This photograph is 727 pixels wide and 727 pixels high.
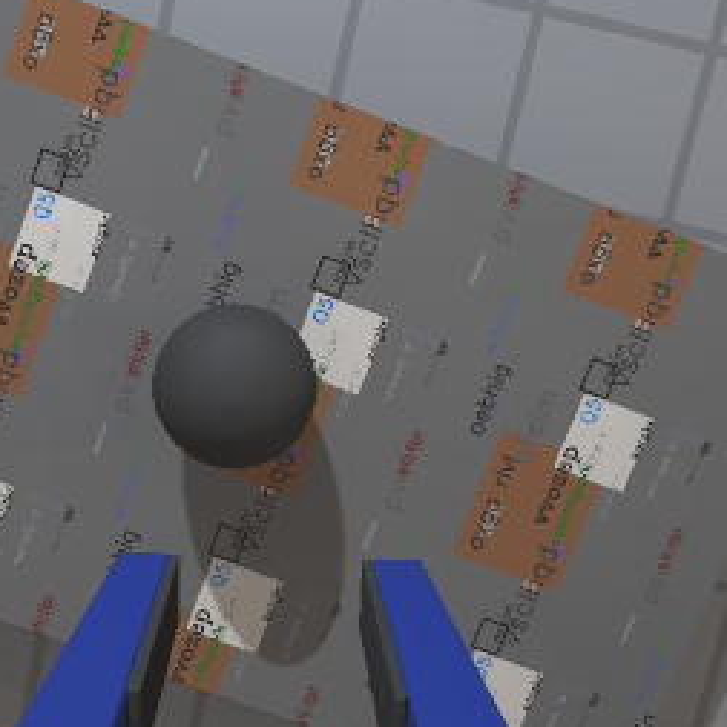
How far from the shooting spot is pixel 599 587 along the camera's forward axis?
0.236 metres

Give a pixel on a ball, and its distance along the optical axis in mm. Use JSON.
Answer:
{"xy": [234, 386], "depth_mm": 171}

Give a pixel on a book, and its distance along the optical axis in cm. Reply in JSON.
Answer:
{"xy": [432, 331], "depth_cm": 21.6}

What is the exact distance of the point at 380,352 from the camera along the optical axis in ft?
0.704

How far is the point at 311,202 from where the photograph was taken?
0.671 feet

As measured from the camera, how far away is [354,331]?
213mm

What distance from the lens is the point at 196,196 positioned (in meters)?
0.200
